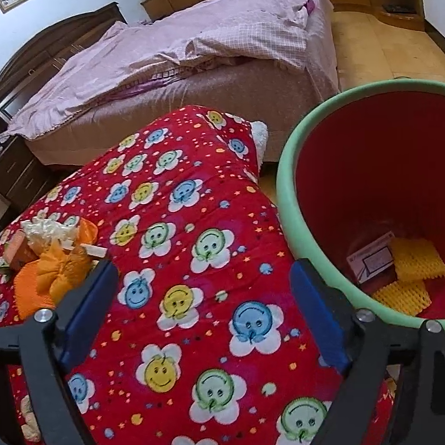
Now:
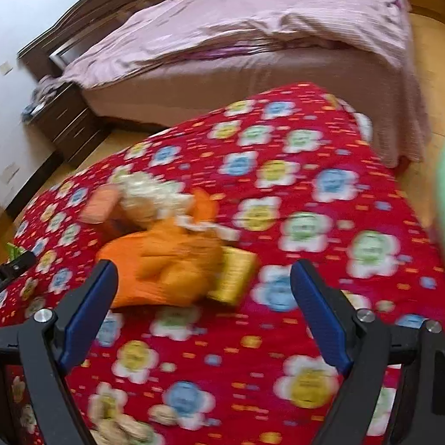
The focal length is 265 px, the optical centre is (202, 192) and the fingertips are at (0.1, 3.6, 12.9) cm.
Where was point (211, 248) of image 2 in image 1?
[76, 260]
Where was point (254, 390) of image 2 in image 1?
[121, 377]
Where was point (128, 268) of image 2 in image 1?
[31, 286]
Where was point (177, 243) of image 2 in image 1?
[58, 261]
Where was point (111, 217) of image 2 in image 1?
[23, 251]
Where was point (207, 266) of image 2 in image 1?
[72, 275]
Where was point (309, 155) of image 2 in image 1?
[170, 173]
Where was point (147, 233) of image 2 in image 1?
[41, 257]
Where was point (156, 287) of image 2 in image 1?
[48, 298]
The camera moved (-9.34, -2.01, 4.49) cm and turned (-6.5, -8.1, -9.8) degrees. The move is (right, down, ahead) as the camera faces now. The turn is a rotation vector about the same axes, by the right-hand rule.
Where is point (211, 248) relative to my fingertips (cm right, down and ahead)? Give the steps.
Same point in image 1: (76, 260)
Lens distortion: too large to triangulate
Depth ≈ 18.0 cm
Right of the camera = (x − centre x) × depth ÷ focal length = (211 − 202) × 18.0 ÷ 265 = 0.6 cm
Down from the camera = (y − centre y) × depth ÷ focal length = (248 − 192) × 18.0 ÷ 265 = 3.8 cm
Offset = (right, down, depth) − fingertips = (0.6, 3.8, 18.0) − (0.1, 3.6, 12.9) = (0.5, 0.2, 5.1) cm
Would closing now pinch that exact spot? no
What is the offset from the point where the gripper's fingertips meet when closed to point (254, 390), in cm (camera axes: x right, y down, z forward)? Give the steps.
Same point in image 1: (121, 377)
Lens distortion: too large to triangulate
Depth ≈ 13.5 cm
Right of the camera ≈ 3.4 cm
Down from the camera ≈ 13.0 cm
Offset = (right, down, depth) − fingertips = (3.4, 13.0, 13.5) − (0.1, 3.6, 12.9) = (3.3, 9.4, 0.6) cm
Would closing now pinch that exact spot? no
